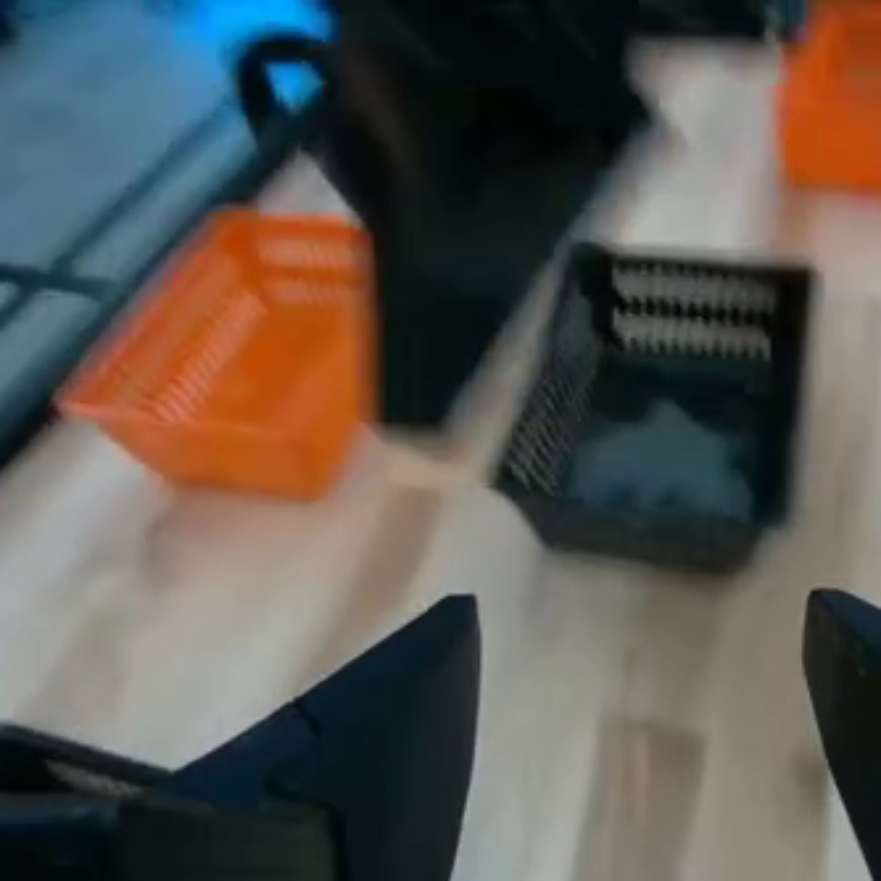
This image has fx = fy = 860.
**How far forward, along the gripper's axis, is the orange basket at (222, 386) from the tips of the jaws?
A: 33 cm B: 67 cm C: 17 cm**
A: 33 cm

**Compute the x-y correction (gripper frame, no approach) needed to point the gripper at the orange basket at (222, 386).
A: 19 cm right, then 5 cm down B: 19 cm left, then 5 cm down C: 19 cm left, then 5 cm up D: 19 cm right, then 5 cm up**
B: 19 cm left, then 5 cm down

